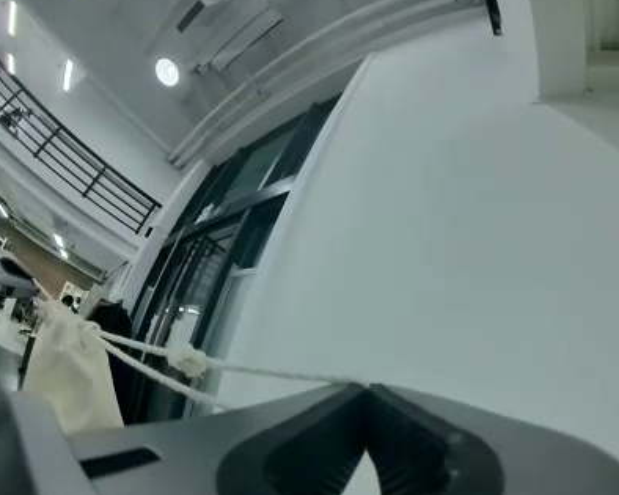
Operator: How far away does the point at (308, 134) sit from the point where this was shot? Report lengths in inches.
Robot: 116.1 inches.
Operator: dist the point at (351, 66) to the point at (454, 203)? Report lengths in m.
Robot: 3.000 metres.
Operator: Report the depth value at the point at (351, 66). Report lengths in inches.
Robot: 103.9 inches.
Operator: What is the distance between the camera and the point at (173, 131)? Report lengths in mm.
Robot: 5143 millimetres.
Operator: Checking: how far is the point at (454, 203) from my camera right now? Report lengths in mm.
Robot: 592 millimetres.
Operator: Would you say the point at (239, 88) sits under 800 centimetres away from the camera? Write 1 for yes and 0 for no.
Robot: 1
